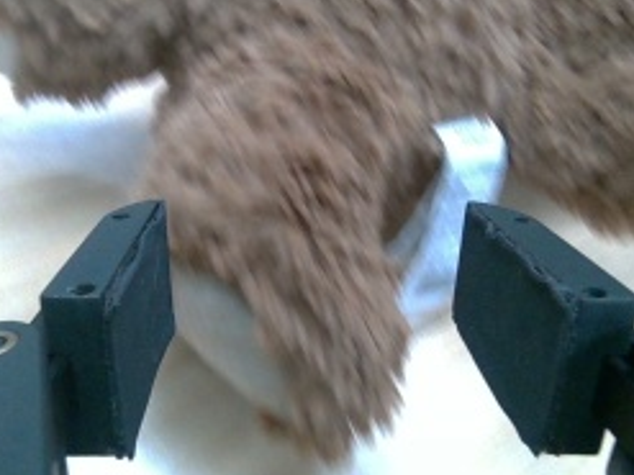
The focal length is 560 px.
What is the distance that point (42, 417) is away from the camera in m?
0.058

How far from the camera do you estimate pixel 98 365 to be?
0.074m

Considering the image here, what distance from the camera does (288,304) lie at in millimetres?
138

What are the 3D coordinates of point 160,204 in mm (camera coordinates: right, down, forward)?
(-30, -6, 104)

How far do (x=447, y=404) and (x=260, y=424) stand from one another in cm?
6.9

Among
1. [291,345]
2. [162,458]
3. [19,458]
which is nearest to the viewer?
[19,458]

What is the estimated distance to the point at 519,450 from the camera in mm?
197

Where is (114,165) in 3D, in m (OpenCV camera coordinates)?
(-0.089, -0.032, 0.239)

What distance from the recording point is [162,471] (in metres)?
0.165

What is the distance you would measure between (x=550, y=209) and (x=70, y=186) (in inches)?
8.93

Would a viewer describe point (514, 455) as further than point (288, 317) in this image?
Yes

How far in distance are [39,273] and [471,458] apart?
0.166m

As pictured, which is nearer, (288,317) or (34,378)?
(34,378)

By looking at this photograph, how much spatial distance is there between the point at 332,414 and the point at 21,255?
0.135 m

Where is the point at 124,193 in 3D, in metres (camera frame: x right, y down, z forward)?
(-0.081, -0.018, 0.230)

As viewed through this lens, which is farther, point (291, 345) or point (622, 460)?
point (291, 345)

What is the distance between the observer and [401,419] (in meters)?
0.194

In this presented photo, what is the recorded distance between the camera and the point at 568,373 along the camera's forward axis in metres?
0.079

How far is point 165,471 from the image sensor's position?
0.165m

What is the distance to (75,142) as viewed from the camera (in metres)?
0.242

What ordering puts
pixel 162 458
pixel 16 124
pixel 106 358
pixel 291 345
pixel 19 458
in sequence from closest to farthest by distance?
pixel 19 458
pixel 106 358
pixel 291 345
pixel 162 458
pixel 16 124

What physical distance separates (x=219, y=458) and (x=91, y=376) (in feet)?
0.358

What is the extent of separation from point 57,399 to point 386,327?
94mm
